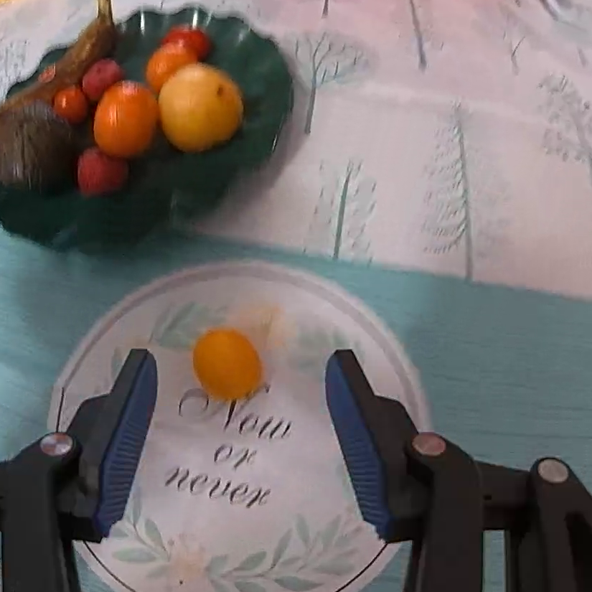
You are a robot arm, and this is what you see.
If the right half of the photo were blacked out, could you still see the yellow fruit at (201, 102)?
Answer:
yes
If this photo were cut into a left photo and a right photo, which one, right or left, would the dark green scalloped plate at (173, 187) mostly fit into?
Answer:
left
